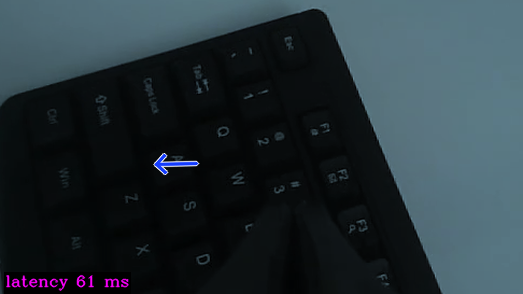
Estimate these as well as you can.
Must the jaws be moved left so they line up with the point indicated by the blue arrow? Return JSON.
{"estimate": true}
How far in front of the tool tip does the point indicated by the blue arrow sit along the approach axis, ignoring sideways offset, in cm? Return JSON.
{"estimate_cm": 7.8}
